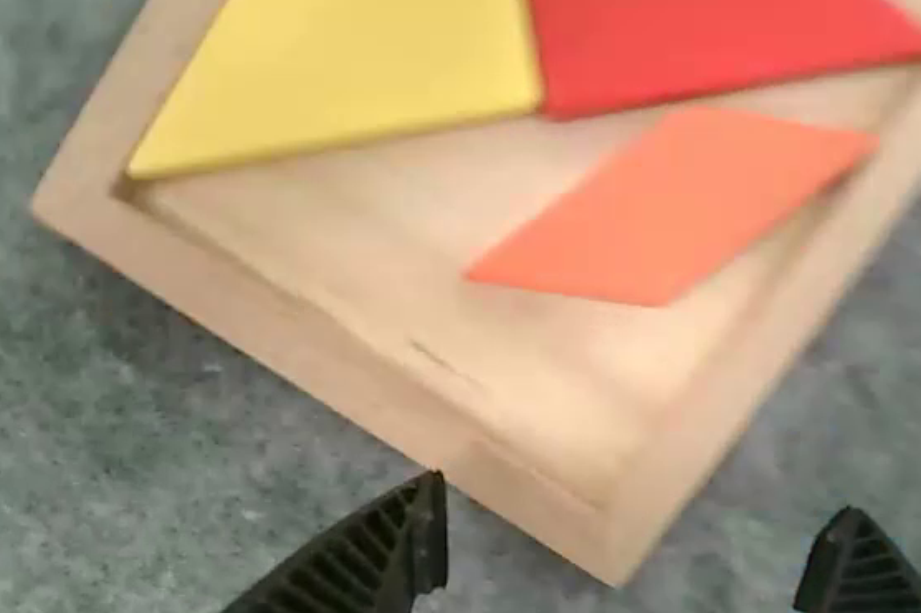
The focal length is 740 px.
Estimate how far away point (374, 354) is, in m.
0.13
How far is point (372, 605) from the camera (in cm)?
9.5
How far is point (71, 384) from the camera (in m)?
0.13
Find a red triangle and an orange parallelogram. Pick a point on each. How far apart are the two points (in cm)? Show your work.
Red triangle: at (698, 32), depth ≈ 12.2 cm
Orange parallelogram: at (673, 199), depth ≈ 13.0 cm
Gap across the image ≈ 2.5 cm
Depth gap = 13.0 - 12.2 = 0.8 cm
Distance = √(gap across the image² + depth gap²) = √(2.5² + 0.8²) = 2.6 cm
